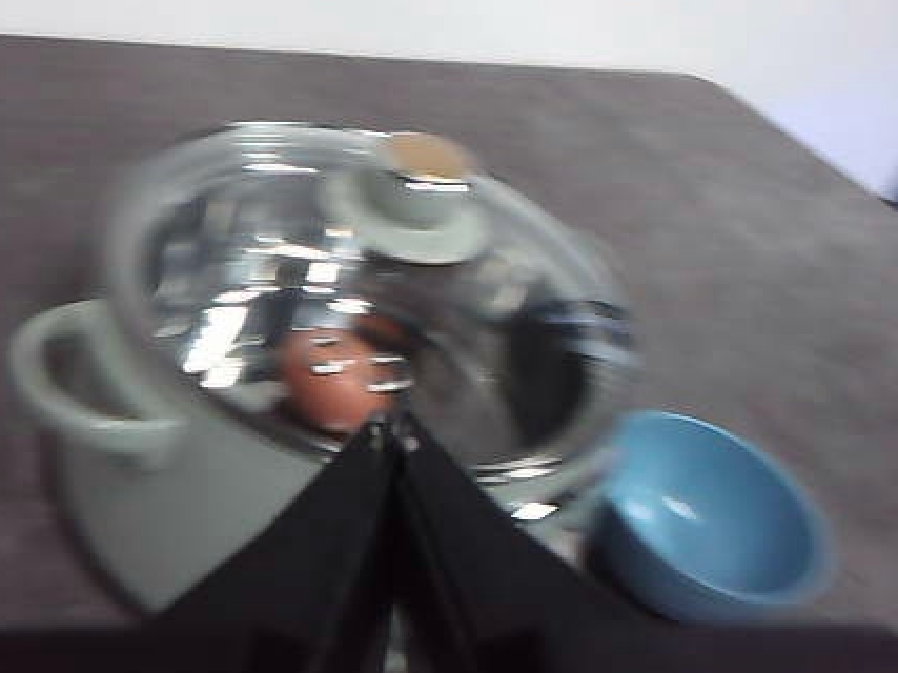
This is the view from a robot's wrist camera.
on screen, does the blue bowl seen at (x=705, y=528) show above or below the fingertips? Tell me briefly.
The blue bowl seen at (x=705, y=528) appears below the fingertips in the frame.
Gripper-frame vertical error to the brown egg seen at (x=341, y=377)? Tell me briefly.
It's 5.4 inches down in the gripper's frame.
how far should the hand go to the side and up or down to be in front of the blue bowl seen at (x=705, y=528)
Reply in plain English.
Needs 6.6 inches to the right and 9.8 inches down to point at the blue bowl.
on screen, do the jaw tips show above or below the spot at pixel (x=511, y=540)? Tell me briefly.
The jaw tips appear above the spot at pixel (x=511, y=540) in the picture.
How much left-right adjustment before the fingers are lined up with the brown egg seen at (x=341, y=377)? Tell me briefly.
Around 0.9 inches to the left.
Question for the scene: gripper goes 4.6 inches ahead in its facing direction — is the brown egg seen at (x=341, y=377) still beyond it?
Yep
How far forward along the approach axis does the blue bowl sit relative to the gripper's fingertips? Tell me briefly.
Roughly 12.4 inches.
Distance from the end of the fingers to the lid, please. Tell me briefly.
Roughly 14.9 inches.
